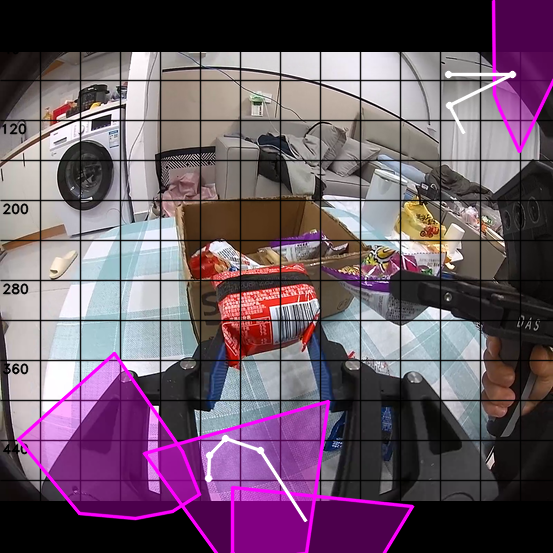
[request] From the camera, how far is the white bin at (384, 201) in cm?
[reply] 65.6
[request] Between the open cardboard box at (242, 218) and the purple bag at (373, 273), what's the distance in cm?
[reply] 22.1
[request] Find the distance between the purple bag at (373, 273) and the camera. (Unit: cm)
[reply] 13.1
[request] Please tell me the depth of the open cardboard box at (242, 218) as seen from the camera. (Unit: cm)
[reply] 30.6
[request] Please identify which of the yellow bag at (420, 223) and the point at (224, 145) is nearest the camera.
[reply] yellow bag at (420, 223)
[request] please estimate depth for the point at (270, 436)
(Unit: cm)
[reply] 14.9
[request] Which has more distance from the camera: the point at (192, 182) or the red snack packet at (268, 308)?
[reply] point at (192, 182)
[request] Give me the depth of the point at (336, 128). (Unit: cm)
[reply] 134.1
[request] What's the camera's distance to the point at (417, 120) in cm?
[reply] 197.1
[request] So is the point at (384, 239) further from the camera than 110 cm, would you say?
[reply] nope
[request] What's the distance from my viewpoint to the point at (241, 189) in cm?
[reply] 120.7
